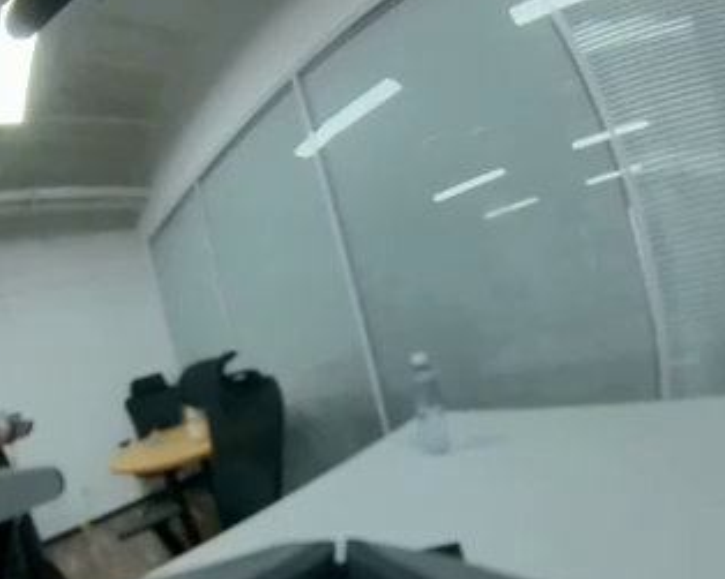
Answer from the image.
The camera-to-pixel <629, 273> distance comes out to 0.9 m.
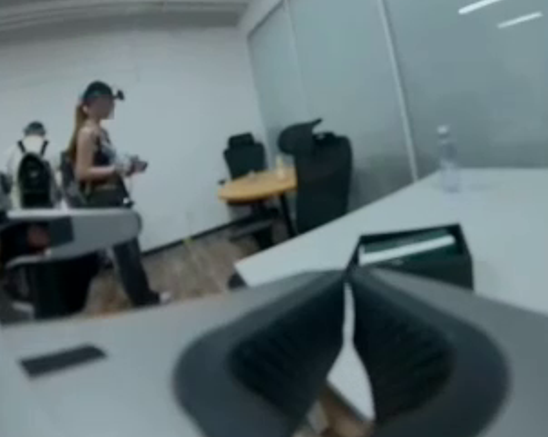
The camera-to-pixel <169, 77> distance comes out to 3.1 m.
